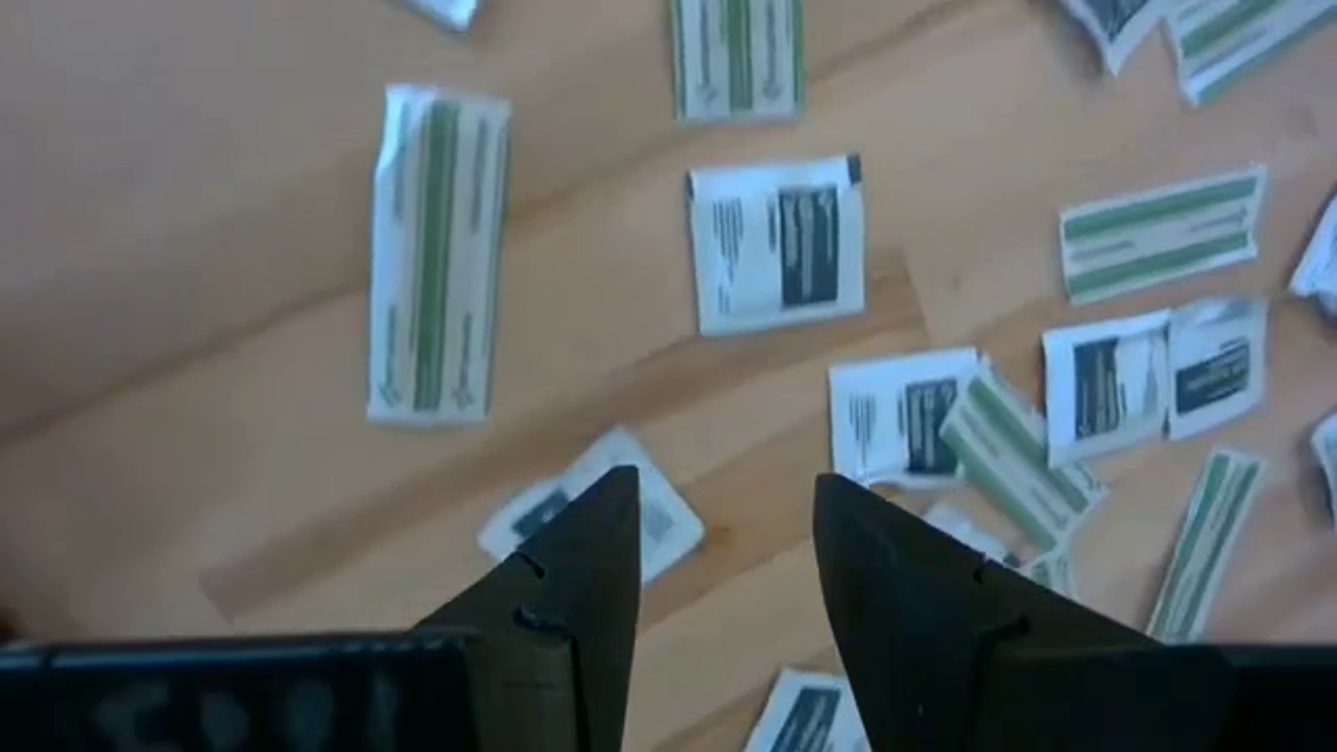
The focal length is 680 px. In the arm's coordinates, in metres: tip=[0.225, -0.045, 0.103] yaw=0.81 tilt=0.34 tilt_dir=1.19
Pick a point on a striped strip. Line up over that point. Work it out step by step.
Striped strip: at (443, 122)
Spot straight below the gripper: (603, 373)
Gap right in the picture ≈ -0.041 m
Gap up in the picture ≈ 0.071 m
Picture right, in the arm's axes = (cos(yaw), sin(yaw)) = (cos(0.81), sin(0.81)) = (0.689, 0.724)
Picture up, in the arm's axes = (-sin(yaw), cos(yaw)) = (-0.724, 0.689)
Move = gap right × picture right + gap up × picture up = -0.041 × (0.689, 0.724) + 0.071 × (-0.724, 0.689) = (-0.080, 0.019) m
New position = tip + move = (0.225, -0.045) + (-0.080, 0.019) = (0.145, -0.026) m
Length of the move = √((-0.080)² + 0.019²) = 0.082 m
Lined up before moving (within 0.02 m)? 0.082 ≥ 0.02, so no
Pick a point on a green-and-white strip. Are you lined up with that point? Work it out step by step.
Green-and-white strip: at (1143, 239)
Spot straight below the gripper: (603, 373)
Gap right in the picture ≈ 0.197 m
Gap up in the picture ≈ 0.038 m
Picture right, in the arm's axes = (cos(yaw), sin(yaw)) = (cos(0.81), sin(0.81)) = (0.689, 0.724)
Picture up, in the arm's axes = (-sin(yaw), cos(yaw)) = (-0.724, 0.689)
Move = gap right × picture right + gap up × picture up = 0.197 × (0.689, 0.724) + 0.038 × (-0.724, 0.689) = (0.108, 0.169) m
New position = tip + move = (0.225, -0.045) + (0.108, 0.169) = (0.333, 0.124) m
Length of the move = √(0.108² + 0.169²) = 0.201 m
Lined up (within 0.02 m)? 0.201 ≥ 0.02, so no
